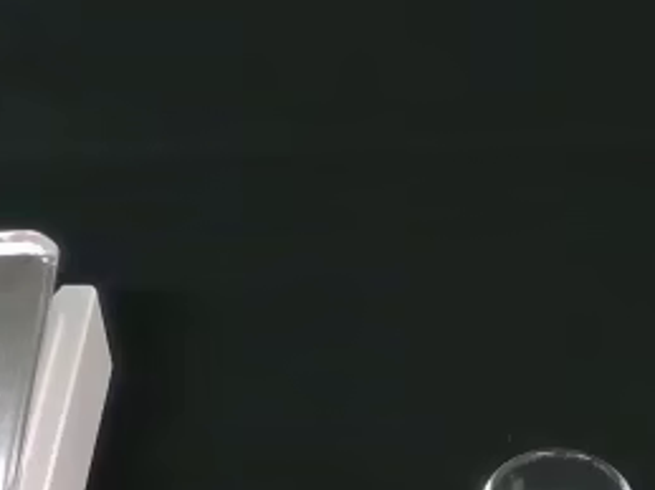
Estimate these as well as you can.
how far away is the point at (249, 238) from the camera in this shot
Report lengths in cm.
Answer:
It's roughly 76 cm from the lens.
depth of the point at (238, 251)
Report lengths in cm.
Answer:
It's 75 cm away.
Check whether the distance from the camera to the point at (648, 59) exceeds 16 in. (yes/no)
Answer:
yes
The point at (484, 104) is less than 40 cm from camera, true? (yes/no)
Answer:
no
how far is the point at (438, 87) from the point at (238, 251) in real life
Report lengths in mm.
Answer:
They're about 168 mm apart.
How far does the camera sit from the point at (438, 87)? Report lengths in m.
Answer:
Around 0.85 m.
